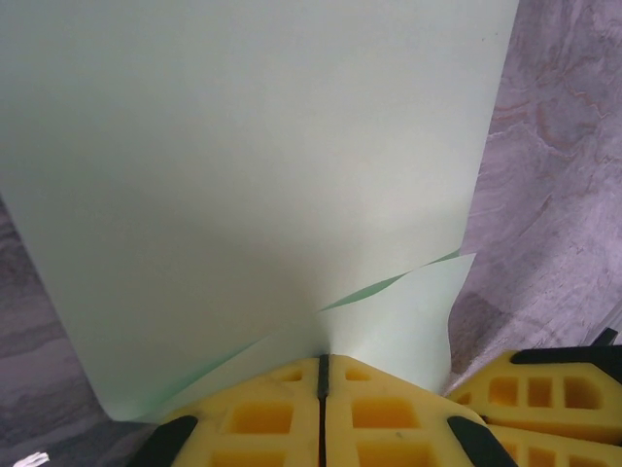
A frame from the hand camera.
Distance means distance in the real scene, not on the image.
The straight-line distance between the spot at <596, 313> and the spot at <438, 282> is 30.3 centimeters.
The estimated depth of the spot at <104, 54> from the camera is 4.3 centimeters.
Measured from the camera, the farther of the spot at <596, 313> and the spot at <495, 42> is the spot at <596, 313>.
